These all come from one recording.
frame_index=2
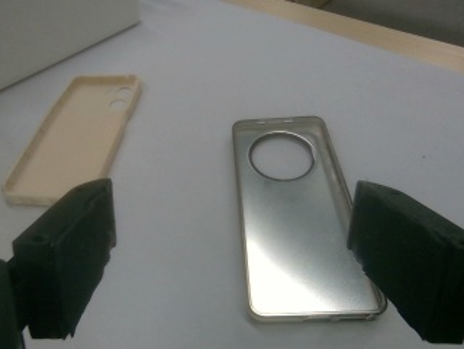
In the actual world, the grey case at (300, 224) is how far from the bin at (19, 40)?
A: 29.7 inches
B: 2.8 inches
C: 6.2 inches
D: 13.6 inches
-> D
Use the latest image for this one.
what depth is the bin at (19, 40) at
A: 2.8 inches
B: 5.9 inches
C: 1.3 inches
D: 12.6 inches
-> D
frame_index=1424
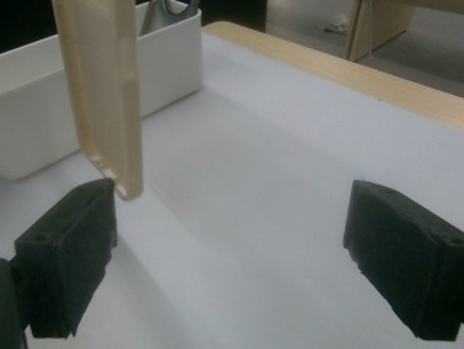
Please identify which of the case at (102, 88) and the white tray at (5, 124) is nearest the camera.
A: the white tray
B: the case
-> B
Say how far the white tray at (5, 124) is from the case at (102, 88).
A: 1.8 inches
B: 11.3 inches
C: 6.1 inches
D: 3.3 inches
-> C
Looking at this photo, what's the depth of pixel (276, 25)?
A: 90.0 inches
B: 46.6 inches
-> A
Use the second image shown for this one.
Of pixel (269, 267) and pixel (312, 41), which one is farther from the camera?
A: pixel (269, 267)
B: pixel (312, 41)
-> B
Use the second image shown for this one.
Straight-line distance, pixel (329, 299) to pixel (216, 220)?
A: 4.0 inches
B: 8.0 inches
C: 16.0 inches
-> A
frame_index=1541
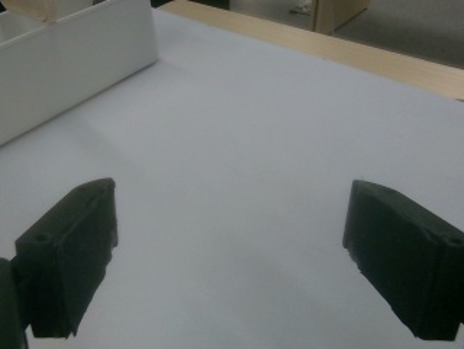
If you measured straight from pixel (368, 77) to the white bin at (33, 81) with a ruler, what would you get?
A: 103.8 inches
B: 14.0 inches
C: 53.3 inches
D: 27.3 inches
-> B
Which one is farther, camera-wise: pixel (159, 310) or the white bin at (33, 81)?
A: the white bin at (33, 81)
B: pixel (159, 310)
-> A
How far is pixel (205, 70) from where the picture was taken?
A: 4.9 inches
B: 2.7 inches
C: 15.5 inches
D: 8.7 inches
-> C
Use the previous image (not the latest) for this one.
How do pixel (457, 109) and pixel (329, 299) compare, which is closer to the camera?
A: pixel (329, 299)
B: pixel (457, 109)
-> A
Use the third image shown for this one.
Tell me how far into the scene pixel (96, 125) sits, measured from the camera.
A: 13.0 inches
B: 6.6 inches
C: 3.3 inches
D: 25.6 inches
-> A
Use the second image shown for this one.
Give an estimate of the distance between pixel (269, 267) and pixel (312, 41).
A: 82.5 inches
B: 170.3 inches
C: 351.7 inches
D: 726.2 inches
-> A
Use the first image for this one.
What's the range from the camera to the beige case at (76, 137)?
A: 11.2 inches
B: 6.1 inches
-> A
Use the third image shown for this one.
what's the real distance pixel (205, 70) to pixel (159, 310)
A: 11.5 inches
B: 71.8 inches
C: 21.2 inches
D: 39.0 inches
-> A
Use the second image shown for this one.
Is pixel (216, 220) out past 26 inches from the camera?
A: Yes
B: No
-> B
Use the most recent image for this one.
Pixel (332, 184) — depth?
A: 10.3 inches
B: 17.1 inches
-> A
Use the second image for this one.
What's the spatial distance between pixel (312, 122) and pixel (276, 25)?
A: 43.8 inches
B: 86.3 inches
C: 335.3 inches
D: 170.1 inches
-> B
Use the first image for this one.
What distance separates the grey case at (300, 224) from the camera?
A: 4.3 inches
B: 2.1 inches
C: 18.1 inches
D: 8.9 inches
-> D
